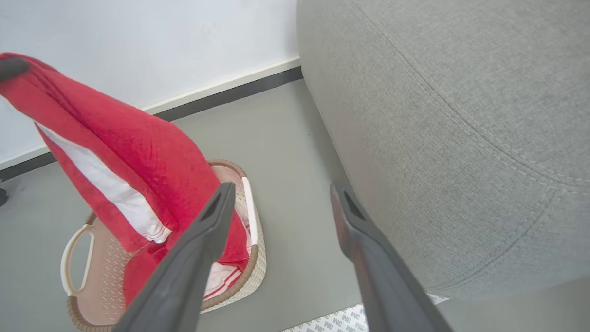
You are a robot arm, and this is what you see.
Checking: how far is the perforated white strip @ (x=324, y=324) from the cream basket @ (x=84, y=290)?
Around 396 millimeters
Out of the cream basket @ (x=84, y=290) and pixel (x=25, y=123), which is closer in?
The cream basket @ (x=84, y=290)
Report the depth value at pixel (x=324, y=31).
Around 363 millimeters
